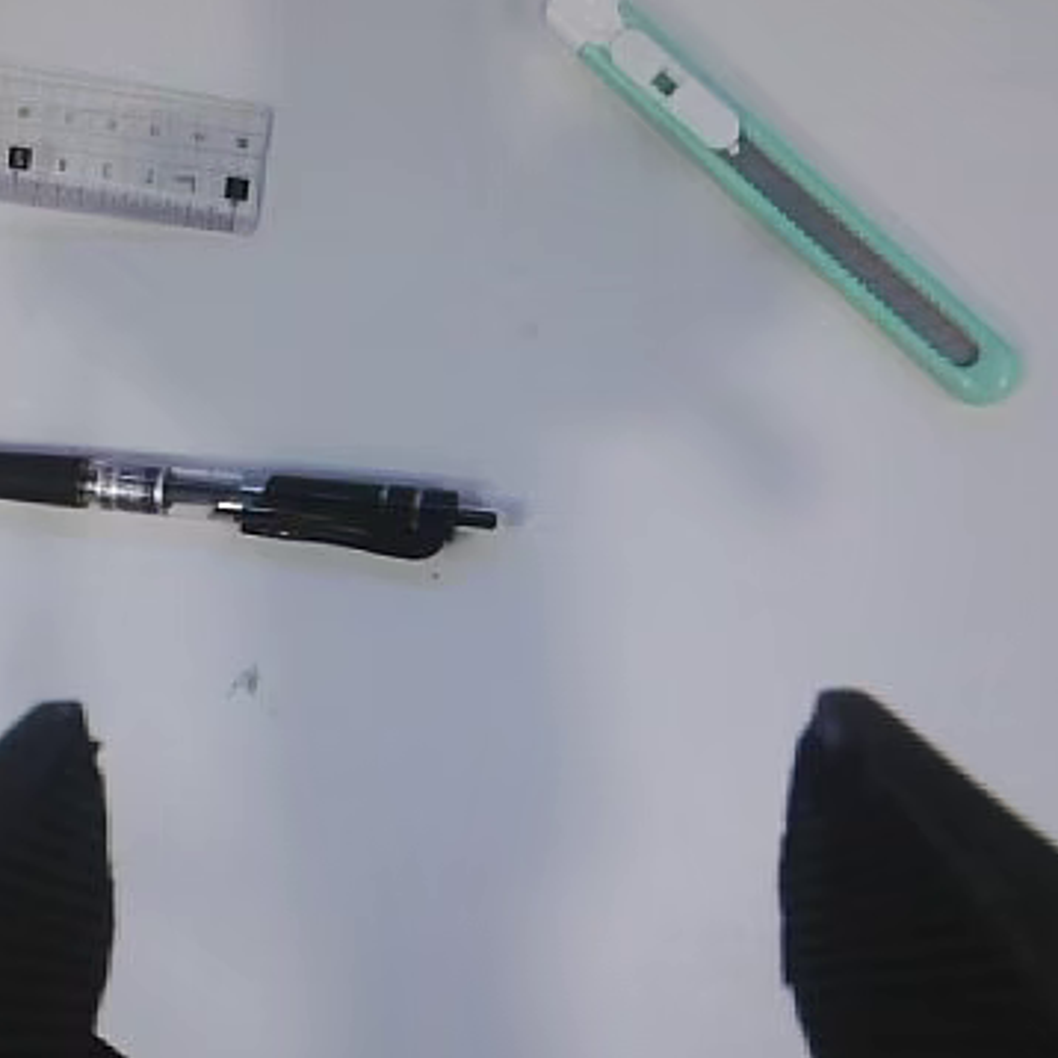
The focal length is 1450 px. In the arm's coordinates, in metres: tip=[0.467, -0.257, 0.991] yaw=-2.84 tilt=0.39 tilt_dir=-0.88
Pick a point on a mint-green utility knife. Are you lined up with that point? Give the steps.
Mint-green utility knife: pixel (630, 54)
Going straight down, the gripper lands at: (559, 488)
Offset right in the image ≈ 0.015 m
Offset up in the image ≈ 0.094 m
Image right, in the arm's axes = (cos(yaw), sin(yaw)) = (cos(-2.84), sin(-2.84)) = (-0.955, -0.297)
Image up, in the arm's axes = (-sin(yaw), cos(yaw)) = (0.297, -0.955)
Move = offset right * image right + offset up * image up = 0.015 * (-0.955, -0.297) + 0.094 * (0.297, -0.955) = (0.014, -0.094) m
New position = tip + move = (0.467, -0.257) + (0.014, -0.094) = (0.481, -0.351) m
Distance to move = sqrt(0.014^2 + (-0.094)^2) = 0.095 m
Lined up (within 0.02 m)? 0.095 >= 0.02, so no
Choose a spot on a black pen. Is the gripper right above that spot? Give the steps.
Black pen: pixel (379, 518)
Going straight down, the gripper lands at: (559, 488)
Offset right in the image ≈ -0.038 m
Offset up in the image ≈ -0.006 m
Image right, in the arm's axes = (cos(yaw), sin(yaw)) = (cos(-2.84), sin(-2.84)) = (-0.955, -0.297)
Image up, in the arm's axes = (-sin(yaw), cos(yaw)) = (0.297, -0.955)
Move = offset right * image right + offset up * image up = -0.038 * (-0.955, -0.297) + (-0.006) * (0.297, -0.955) = (0.035, 0.017) m
New position = tip + move = (0.467, -0.257) + (0.035, 0.017) = (0.502, -0.240) m
Distance to move = sqrt(0.035^2 + 0.017^2) = 0.039 m
Lined up (within 0.02 m)? 0.039 >= 0.02, so no
